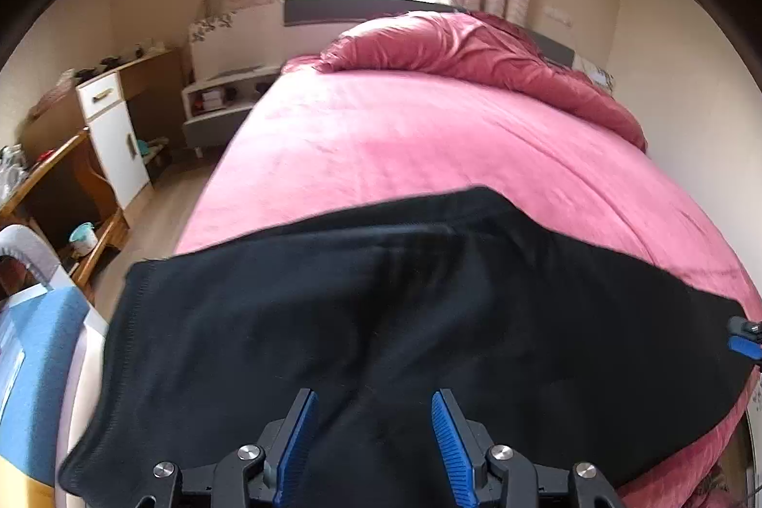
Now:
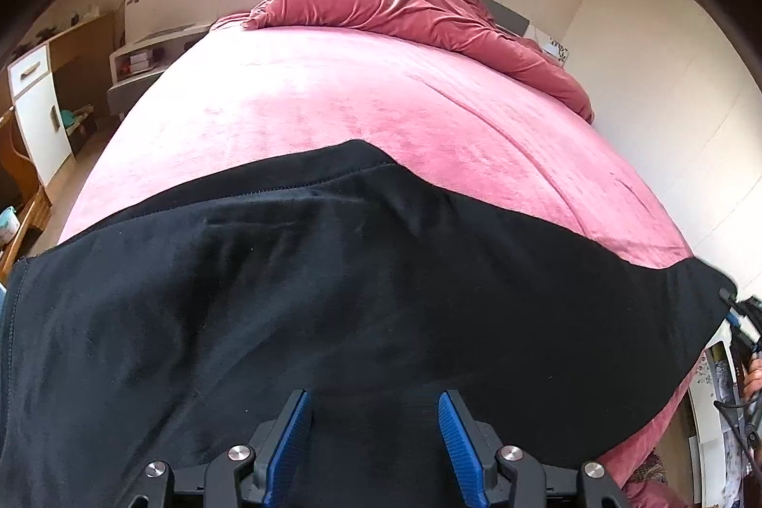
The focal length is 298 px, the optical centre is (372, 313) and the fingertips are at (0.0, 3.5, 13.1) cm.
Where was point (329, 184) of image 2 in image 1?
[464, 221]
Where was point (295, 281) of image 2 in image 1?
[454, 300]
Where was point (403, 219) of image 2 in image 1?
[523, 254]
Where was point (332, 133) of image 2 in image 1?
[446, 177]
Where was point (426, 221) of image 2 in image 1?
[539, 256]
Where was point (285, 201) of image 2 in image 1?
[437, 234]
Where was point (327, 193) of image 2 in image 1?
[464, 229]
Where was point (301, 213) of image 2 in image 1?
[451, 244]
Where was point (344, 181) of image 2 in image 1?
[476, 220]
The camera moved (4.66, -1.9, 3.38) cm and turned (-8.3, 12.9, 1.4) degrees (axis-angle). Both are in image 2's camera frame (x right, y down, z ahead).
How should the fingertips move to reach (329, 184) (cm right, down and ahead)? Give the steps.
Match in image 1: (464, 221)
Lens distortion: too large to triangulate
Depth by eye ≈ 18.5 cm
Right of the camera ≈ -2.9 cm
Down from the camera ≈ -8.6 cm
Offset = (right, down, depth) − fingertips = (-2.9, -8.6, 18.5) − (0.0, 3.5, 13.1) = (-2.9, -12.1, 5.4) cm
Would closing now pinch that exact spot? no
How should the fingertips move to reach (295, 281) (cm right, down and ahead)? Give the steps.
Match in image 1: (454, 300)
Lens distortion: small
With the camera's turn undone = (454, 300) rotated by (8.3, -12.9, -1.4) degrees = (385, 256)
Parallax in x = 385 − 295 = 90 px
Pixels from centre = 385 − 372 = 13 px
Depth = (focal length × move right − pixels from centre × move ahead) / parallax = (298 × 4.66 − 13 × 3.38) / 90 = (1388.68 − 43.94) / 90 = 1344.74 / 90 = 14.9 cm
Right of the camera ≈ -4.0 cm
Down from the camera ≈ -1.7 cm
Offset = (right, down, depth) − fingertips = (-4.0, -1.7, 14.9) − (0.0, 3.5, 13.1) = (-4.0, -5.2, 1.8) cm
Would closing now pinch that exact spot? no
